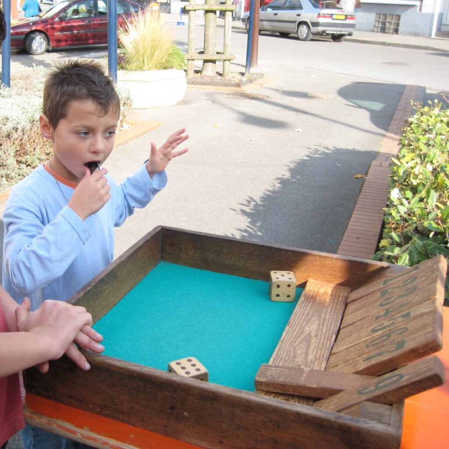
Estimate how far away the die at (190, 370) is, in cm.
149.7
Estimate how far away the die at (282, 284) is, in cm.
203.9
